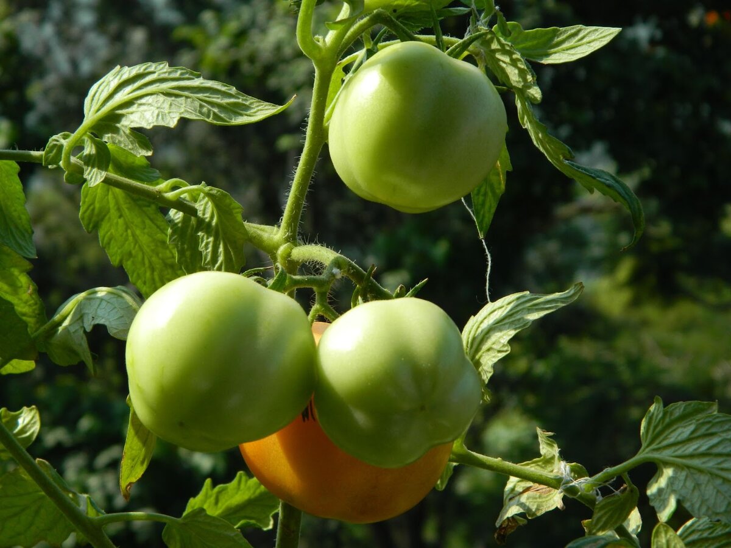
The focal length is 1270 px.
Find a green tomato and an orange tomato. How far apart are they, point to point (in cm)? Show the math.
Green tomato: pixel (218, 361), depth ≈ 40.4 cm
Orange tomato: pixel (337, 472), depth ≈ 46.8 cm
Gap in the image plane ≈ 5.8 cm
Depth gap = 46.8 - 40.4 = 6.4 cm
Total distance = sqrt(gap in the image plane^2 + depth gap^2) = sqrt(5.8^2 + 6.4^2) = 8.6 cm
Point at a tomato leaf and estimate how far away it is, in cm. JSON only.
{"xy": [163, 103], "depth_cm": 45.1}
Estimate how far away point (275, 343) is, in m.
0.407
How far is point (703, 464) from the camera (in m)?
0.478
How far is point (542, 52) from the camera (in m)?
0.463
